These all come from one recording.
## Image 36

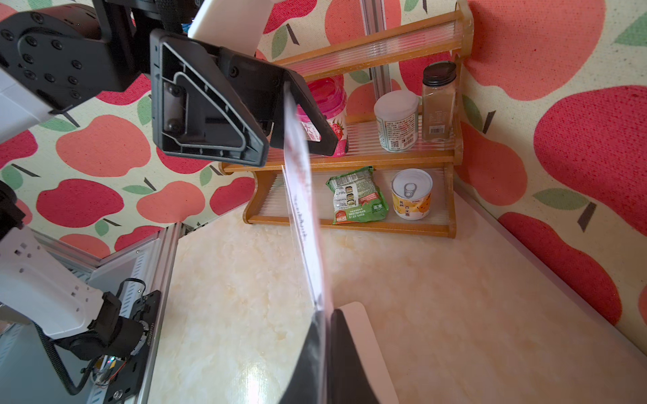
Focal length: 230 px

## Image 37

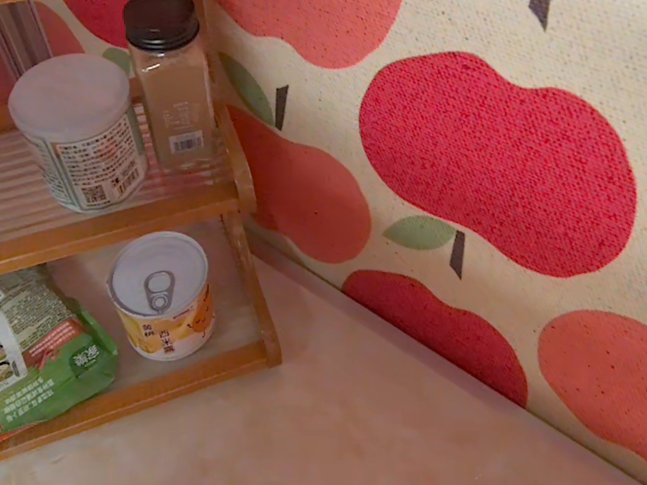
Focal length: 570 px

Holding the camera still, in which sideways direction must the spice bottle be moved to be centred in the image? right
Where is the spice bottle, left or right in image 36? right
